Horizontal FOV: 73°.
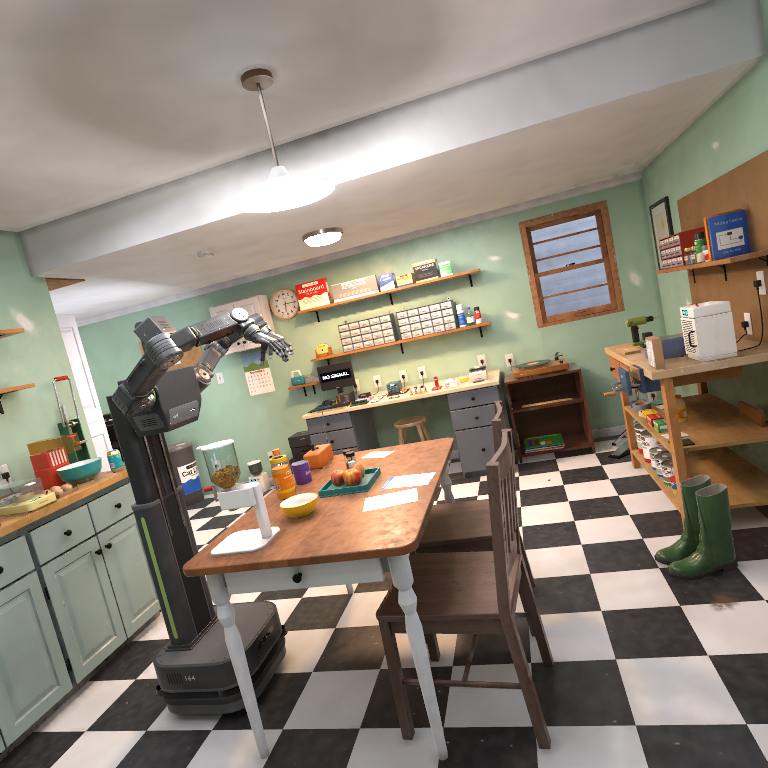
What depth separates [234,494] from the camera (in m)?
1.724

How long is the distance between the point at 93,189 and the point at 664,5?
2780mm

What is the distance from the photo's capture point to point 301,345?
5051 millimetres

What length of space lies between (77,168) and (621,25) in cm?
250.0

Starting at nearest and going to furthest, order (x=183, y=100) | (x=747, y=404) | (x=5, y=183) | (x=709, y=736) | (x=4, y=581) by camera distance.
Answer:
(x=709, y=736) → (x=183, y=100) → (x=4, y=581) → (x=5, y=183) → (x=747, y=404)

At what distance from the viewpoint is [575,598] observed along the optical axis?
2.319 meters

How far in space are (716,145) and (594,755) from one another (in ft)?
9.495

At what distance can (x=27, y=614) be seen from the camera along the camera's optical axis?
221.9 centimetres

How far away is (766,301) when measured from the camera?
2475 mm

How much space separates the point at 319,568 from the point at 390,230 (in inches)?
128.88

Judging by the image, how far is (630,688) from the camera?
175.4 cm

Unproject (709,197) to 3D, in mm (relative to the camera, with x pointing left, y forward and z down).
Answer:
(-1820, 2891, -1043)

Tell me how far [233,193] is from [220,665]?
7.371 feet

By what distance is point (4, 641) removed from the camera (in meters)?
2.109

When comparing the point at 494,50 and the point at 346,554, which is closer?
the point at 346,554

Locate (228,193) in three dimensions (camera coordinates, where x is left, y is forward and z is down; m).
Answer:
(0.833, 2.770, -1.021)

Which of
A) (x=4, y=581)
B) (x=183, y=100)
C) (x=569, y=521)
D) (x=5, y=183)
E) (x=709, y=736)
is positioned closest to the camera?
(x=709, y=736)

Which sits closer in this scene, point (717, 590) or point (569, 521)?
point (717, 590)

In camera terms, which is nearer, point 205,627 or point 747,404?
point 205,627

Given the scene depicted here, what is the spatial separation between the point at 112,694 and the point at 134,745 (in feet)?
1.493

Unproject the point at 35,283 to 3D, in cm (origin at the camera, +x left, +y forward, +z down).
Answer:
(213.6, 316.9, -61.6)

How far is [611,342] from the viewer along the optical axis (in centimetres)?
440.2

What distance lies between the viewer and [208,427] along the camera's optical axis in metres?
5.440
